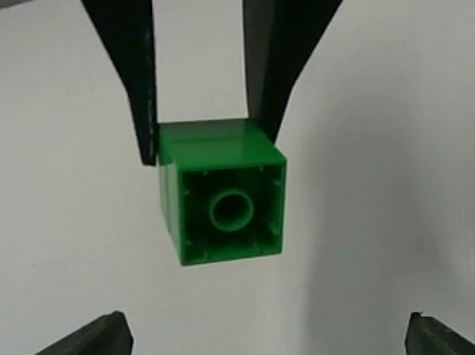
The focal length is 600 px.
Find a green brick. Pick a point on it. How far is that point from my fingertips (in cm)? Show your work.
Where the fingertips would meet: at (265, 334), depth ≈ 14.9 cm
Green brick: at (220, 169), depth ≈ 17.1 cm
Forward = object depth - fingertip depth = 17.1 - 14.9 = 2.2 cm
Right of the fingertips ≈ -1.4 cm
Down from the fingertips ≈ -4.4 cm
Straight-line distance = sqrt(forward^2 + right^2 + down^2) = sqrt(2.2^2 + (-1.4)^2 + (-4.4)^2) = 5.1 cm
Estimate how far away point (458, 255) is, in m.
0.302
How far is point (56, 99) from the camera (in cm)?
49.3
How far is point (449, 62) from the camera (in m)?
0.359
